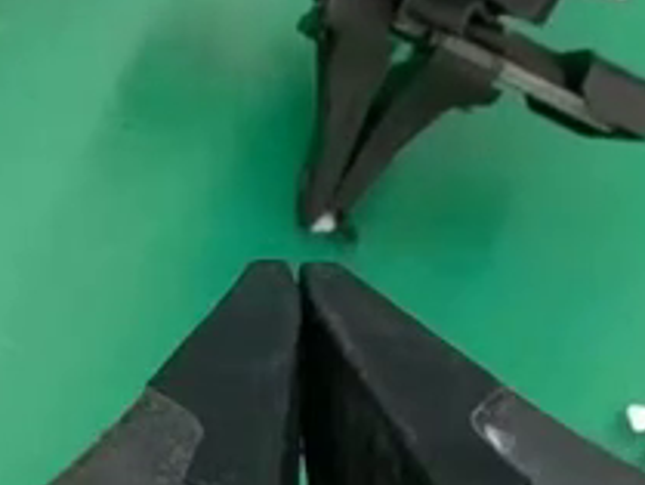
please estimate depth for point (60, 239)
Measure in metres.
The camera is separated from point (60, 239) by 0.325 metres.
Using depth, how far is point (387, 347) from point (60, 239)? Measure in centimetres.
A string stretched from point (387, 347) to point (60, 239) would measure 25.7 centimetres.
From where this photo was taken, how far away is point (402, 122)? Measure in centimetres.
From where the picture was taken, point (402, 122) is about 35.1 centimetres away.
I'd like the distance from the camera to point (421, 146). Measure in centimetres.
In camera coordinates, point (421, 146) has a depth of 40.5 centimetres.
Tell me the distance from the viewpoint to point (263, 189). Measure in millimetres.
The estimated depth of point (263, 189) from the camera is 366 millimetres.
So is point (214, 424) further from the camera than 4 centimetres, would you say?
Yep
